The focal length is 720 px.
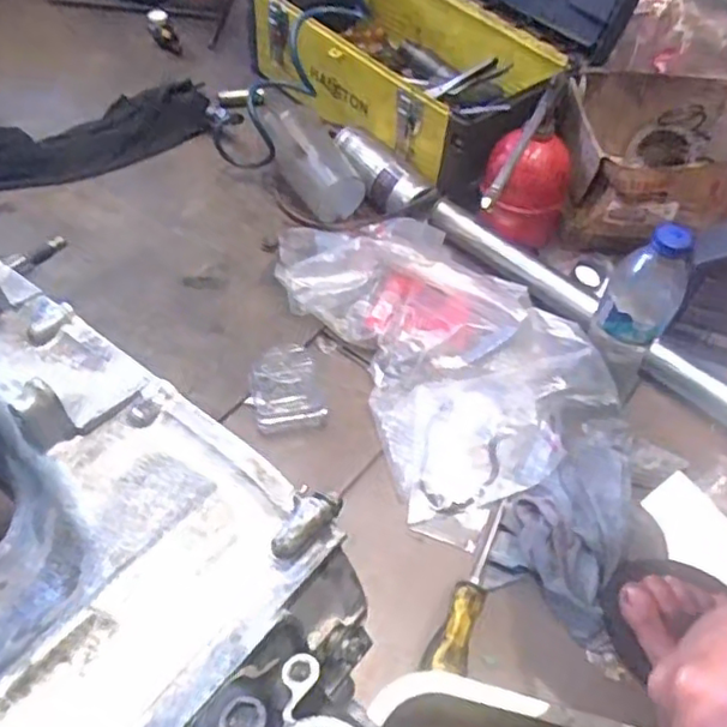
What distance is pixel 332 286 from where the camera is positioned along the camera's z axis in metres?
0.772

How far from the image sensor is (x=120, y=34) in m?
1.250

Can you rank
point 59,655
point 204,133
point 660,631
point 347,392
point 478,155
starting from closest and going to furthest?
point 59,655
point 660,631
point 347,392
point 478,155
point 204,133

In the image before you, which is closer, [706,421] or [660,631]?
[660,631]

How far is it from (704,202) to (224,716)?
809 mm

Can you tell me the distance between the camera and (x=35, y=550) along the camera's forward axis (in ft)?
0.901

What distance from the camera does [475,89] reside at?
3.322ft

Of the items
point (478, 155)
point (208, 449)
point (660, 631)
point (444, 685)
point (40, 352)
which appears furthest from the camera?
point (478, 155)

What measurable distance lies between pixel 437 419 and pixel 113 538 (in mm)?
471

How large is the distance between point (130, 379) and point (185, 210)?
64.5 cm

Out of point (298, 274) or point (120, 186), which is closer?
point (298, 274)

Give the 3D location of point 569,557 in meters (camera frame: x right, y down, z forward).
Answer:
(0.175, 0.165, 0.610)

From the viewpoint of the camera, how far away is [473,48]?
109.3cm

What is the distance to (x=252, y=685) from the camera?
251mm

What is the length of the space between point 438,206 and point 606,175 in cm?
19.9

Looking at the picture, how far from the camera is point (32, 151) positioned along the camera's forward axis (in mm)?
962

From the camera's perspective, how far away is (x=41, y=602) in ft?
0.837

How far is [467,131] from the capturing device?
0.853m

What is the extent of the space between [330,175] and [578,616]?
0.585 metres

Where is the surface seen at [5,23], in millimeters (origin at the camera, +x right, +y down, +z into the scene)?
(-633, -601, 1265)

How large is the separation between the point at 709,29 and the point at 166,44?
85.6 centimetres

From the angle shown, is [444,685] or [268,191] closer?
[444,685]

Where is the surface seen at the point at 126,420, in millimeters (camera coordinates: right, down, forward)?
(-97, 23, 294)
